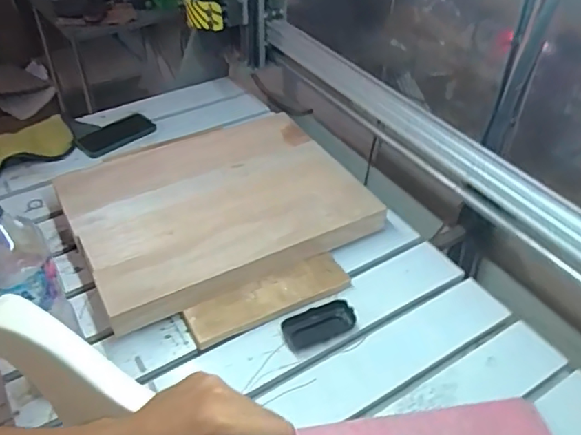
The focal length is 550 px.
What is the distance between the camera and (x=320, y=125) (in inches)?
56.33

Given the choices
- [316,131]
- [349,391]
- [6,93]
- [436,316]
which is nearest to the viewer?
[349,391]

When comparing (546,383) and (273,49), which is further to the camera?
(273,49)

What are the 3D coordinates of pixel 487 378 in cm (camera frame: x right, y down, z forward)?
(27.5, 22.4, 76.6)

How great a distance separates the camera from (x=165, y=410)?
0.369 meters

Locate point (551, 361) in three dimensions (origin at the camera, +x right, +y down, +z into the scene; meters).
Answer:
(0.377, 0.207, 0.793)

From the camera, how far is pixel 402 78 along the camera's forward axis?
1279 millimetres

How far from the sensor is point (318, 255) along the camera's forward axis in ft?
3.006

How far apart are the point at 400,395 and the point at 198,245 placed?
370mm

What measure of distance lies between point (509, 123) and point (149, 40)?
1395mm

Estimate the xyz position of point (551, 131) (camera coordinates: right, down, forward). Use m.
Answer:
(0.529, -0.174, 1.114)

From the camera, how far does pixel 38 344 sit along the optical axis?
18.80 inches

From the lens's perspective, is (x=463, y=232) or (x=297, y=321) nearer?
(x=297, y=321)

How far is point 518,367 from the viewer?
0.781 meters

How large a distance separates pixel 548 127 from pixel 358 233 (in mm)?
490

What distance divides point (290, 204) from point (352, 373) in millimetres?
305

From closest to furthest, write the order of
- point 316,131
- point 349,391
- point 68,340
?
point 68,340 < point 349,391 < point 316,131

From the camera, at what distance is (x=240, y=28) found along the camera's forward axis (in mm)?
1148

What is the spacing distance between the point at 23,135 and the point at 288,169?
58.0cm

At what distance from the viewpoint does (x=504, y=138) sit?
3.016 ft

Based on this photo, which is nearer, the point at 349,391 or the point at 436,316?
the point at 349,391

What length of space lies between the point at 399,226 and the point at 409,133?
7.19 inches

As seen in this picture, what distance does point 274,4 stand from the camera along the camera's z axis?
1124 millimetres
